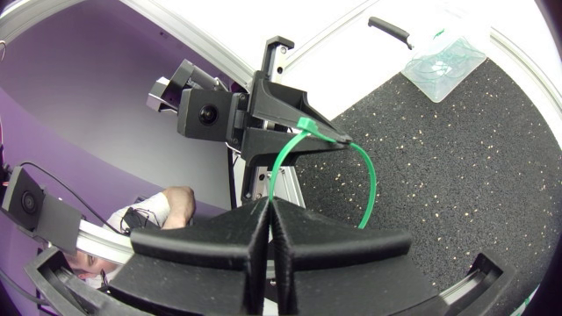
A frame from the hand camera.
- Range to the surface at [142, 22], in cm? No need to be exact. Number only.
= 192
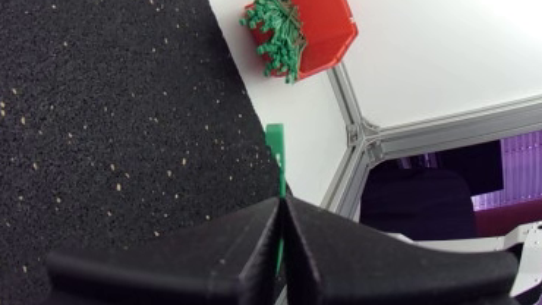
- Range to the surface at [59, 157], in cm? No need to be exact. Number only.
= 24
